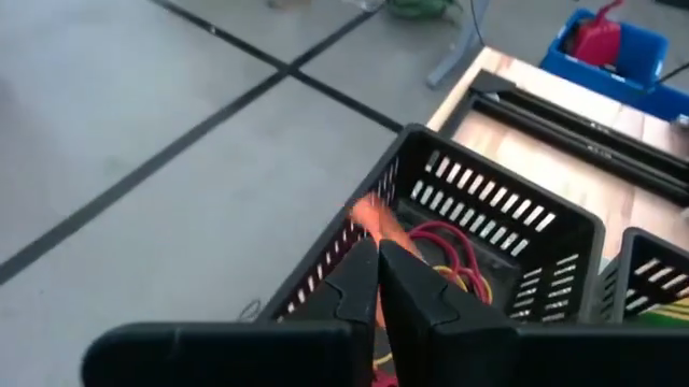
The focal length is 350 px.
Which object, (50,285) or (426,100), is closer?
(50,285)

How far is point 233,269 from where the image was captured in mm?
1216

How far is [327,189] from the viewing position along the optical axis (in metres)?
1.451

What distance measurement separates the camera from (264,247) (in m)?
1.275

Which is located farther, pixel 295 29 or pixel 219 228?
pixel 295 29

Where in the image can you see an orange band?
(376, 219)

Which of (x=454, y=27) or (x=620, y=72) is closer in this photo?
(x=620, y=72)

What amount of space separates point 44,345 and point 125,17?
1833 mm

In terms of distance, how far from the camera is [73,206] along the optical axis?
1.299 metres

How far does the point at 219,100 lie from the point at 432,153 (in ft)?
5.594

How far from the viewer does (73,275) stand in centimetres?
115.5

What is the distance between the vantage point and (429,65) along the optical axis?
2.040 meters

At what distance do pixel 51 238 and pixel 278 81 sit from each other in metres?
1.187

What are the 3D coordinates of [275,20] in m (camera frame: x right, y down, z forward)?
(-0.447, -1.091, 2.146)

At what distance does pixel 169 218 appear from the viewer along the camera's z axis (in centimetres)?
130.6

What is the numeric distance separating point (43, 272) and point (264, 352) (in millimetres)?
1524

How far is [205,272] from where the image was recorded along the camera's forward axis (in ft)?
3.942

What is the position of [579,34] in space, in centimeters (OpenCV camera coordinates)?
(116.7, -81.5, 173.1)
